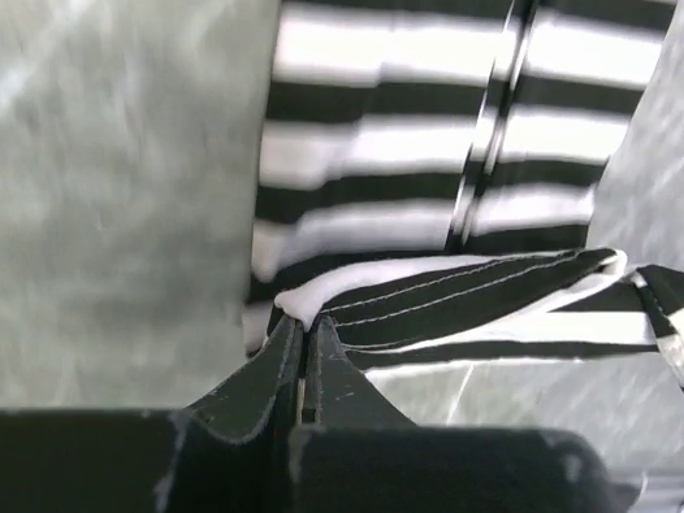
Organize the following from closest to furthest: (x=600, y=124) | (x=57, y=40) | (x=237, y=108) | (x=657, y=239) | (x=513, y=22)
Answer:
(x=57, y=40)
(x=237, y=108)
(x=513, y=22)
(x=600, y=124)
(x=657, y=239)

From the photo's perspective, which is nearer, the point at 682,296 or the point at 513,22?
the point at 682,296

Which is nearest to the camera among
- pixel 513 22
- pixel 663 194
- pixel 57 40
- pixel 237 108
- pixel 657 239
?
pixel 57 40

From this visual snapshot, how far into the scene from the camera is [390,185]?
8.97 inches

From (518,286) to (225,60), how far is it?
0.410ft

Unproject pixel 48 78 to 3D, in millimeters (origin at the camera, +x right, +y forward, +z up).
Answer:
(-89, 152, 54)

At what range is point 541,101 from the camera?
0.247 metres

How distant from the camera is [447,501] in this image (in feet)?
0.099

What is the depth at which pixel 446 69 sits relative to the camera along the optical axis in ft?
0.705

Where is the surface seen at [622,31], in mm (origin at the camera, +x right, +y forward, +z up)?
(138, 252, 110)

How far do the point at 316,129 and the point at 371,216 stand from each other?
0.164ft

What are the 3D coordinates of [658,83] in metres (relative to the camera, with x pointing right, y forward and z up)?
(0.174, 0.282, 0.095)

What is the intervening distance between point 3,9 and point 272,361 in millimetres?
127

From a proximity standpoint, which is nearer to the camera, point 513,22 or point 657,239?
point 513,22

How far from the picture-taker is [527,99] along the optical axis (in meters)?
0.241

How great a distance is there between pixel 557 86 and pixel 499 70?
38mm

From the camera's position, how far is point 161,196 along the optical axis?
0.183 m

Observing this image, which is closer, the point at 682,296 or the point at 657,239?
the point at 682,296

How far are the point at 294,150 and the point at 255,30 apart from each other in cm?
4.5

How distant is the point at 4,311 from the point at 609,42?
0.947 ft

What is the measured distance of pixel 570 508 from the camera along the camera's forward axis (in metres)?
0.030

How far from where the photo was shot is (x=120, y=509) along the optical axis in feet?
0.097

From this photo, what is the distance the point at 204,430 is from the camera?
39mm
